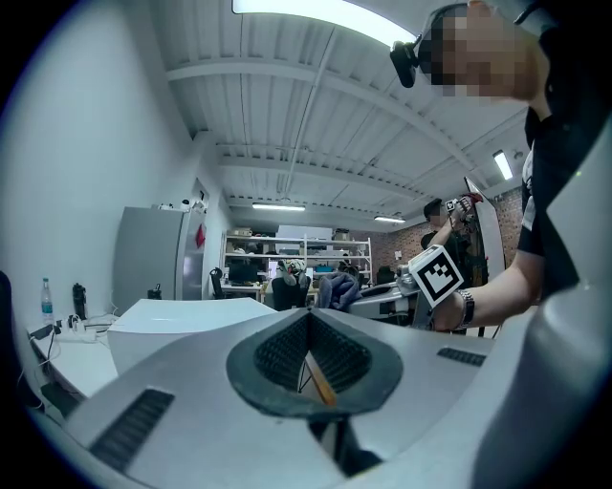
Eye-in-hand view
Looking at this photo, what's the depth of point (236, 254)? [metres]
3.15

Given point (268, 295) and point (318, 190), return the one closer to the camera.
point (268, 295)

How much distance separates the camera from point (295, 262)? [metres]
1.63

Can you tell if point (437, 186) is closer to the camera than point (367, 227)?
Yes

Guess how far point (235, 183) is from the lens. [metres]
2.87

